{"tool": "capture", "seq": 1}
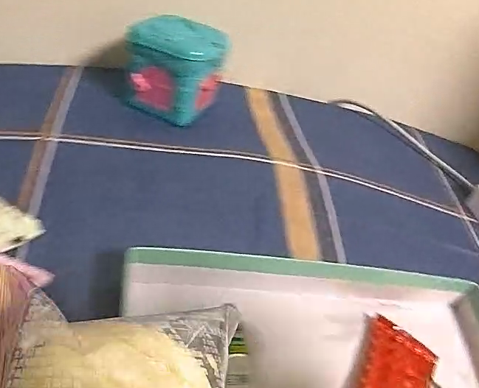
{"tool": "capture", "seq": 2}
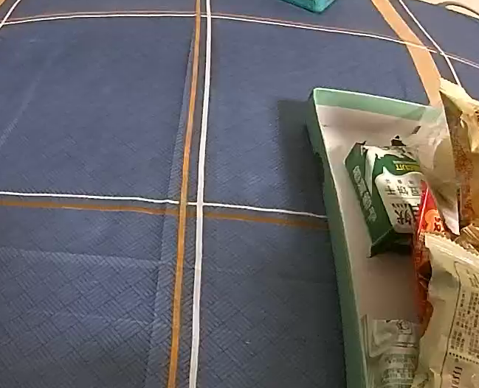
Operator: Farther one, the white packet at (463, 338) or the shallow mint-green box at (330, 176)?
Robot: The shallow mint-green box lies farther out.
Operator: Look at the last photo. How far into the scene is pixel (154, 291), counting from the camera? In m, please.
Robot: About 0.22m.
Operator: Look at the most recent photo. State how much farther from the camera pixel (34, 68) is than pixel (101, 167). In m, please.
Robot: Just about 0.06m.
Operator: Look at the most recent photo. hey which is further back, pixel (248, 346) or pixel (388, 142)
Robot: Pixel (388, 142), it's more distant.
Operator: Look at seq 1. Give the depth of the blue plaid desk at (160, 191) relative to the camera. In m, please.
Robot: 0.35m or so.
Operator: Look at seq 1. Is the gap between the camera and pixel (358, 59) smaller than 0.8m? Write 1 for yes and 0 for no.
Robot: 1
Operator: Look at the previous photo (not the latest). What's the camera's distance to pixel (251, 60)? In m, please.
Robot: 0.52m or so.
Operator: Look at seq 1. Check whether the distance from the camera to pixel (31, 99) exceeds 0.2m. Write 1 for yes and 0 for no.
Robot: 1
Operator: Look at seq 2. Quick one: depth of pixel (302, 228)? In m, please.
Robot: 0.26m or so.
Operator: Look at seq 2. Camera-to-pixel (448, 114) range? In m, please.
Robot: 0.24m or so.
